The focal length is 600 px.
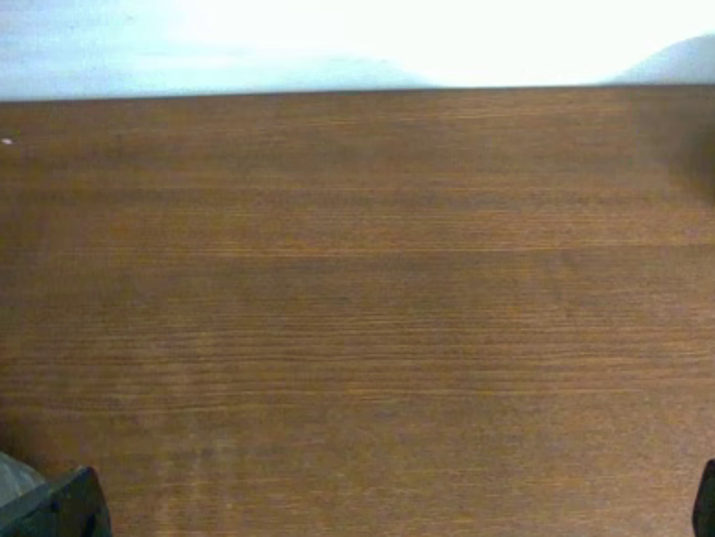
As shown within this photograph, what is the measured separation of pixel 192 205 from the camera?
457mm

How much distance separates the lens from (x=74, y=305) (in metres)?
0.429

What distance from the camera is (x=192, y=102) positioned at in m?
0.499

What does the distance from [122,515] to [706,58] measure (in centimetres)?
52.8

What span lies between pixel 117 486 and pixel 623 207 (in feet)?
1.289

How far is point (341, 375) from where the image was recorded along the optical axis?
39.4 centimetres

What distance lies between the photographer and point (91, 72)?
0.488 m

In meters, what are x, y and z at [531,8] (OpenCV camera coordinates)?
(0.123, -0.183, 0.417)

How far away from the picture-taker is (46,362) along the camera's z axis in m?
0.413

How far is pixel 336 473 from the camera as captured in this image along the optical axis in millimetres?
368

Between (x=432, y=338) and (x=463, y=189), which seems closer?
(x=432, y=338)

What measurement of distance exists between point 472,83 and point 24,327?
37.8cm

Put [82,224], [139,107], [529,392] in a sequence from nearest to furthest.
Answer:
[529,392]
[82,224]
[139,107]

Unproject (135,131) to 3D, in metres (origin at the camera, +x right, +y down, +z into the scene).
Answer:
(-0.174, -0.107, 0.490)

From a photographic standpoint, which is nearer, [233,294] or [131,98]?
[233,294]

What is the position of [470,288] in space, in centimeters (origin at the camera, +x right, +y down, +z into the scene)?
(8.0, 1.4, 41.3)

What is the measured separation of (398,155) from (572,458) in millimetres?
251

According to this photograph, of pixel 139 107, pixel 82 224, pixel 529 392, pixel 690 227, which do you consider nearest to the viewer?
pixel 529 392

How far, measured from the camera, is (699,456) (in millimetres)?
354

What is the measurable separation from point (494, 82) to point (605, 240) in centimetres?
16.0

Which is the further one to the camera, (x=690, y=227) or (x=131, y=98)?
(x=131, y=98)

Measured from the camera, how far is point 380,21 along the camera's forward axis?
0.432m

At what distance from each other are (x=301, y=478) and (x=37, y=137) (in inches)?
13.43
